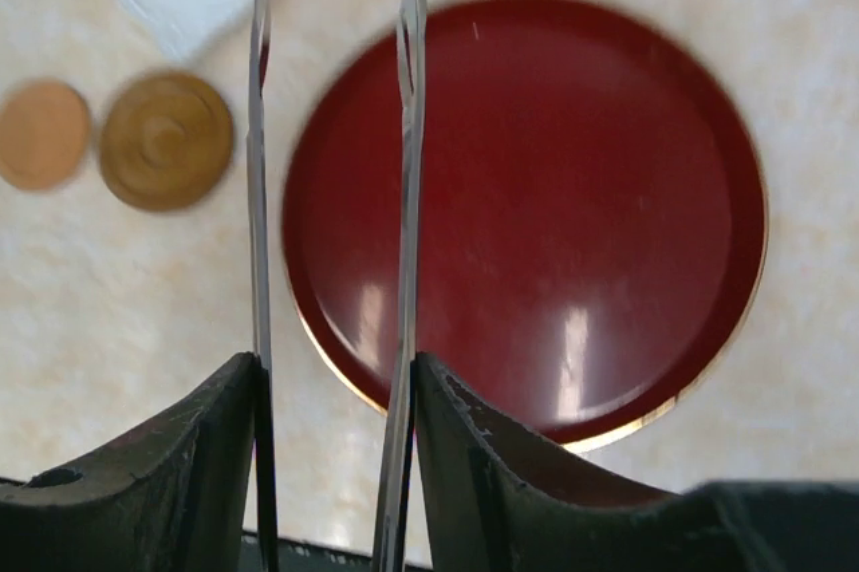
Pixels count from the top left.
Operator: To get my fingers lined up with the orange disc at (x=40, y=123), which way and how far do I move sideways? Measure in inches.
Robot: left 9.5 inches
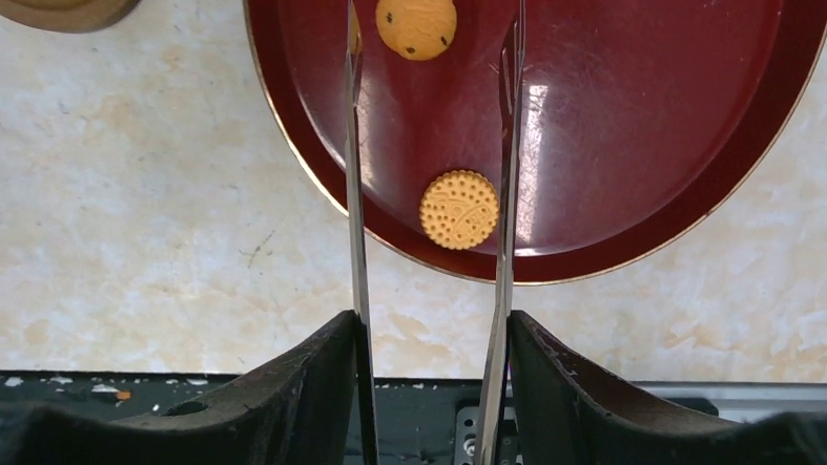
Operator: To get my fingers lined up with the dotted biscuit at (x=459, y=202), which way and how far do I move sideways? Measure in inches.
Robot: right 0.5 inches
